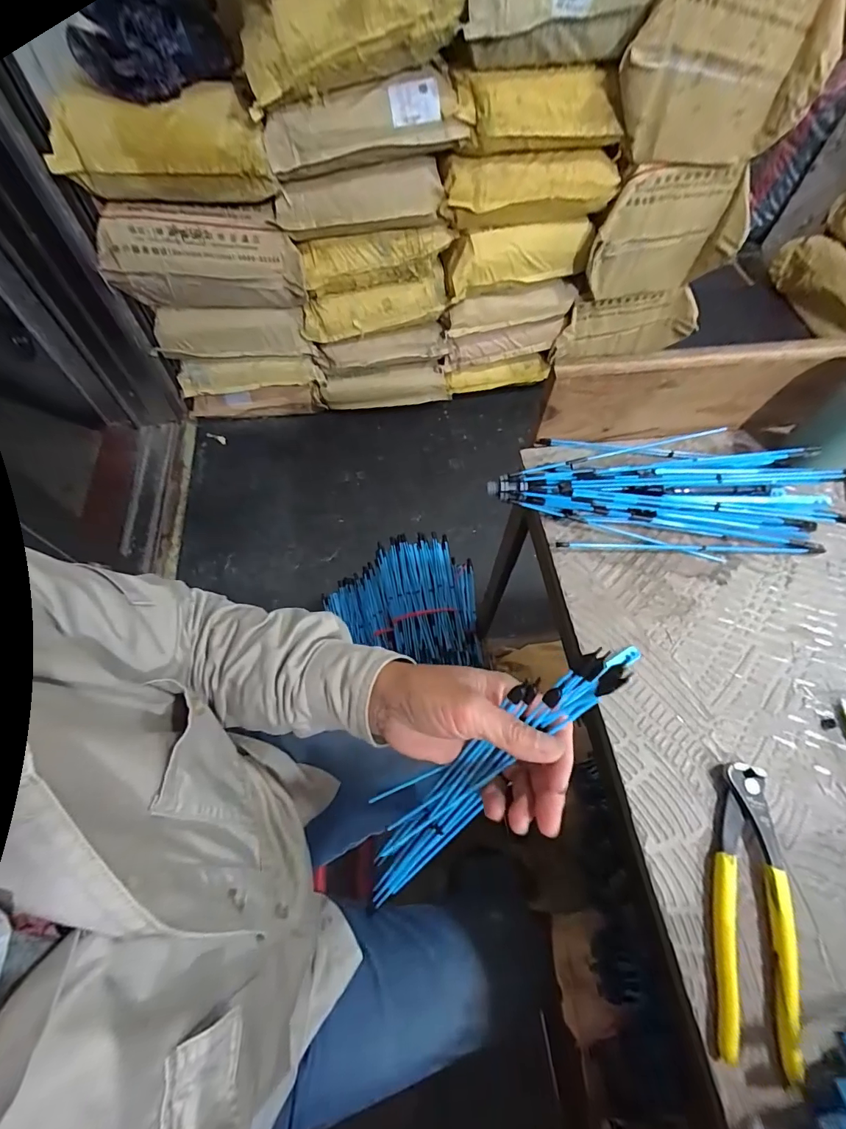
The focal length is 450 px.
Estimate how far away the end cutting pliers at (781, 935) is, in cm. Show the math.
Edge pixels: (726, 764), (738, 1062)
True size across the view ~ 19.9 cm
Size in the image = sqrt((738 - 726)**2 + (1062 - 764)**2) = 298 px
Depth = focal length * true size / size in the image = 450 * 19.9 / 298 = 30.1 cm
